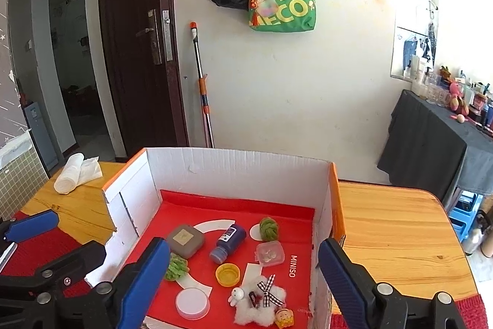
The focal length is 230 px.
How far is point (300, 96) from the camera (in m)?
1.223
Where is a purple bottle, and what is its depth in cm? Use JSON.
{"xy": [235, 235], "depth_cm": 30.0}
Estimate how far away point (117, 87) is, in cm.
127.1
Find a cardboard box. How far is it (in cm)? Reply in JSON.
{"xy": [214, 173], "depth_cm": 33.9}
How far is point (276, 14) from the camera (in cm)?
86.1
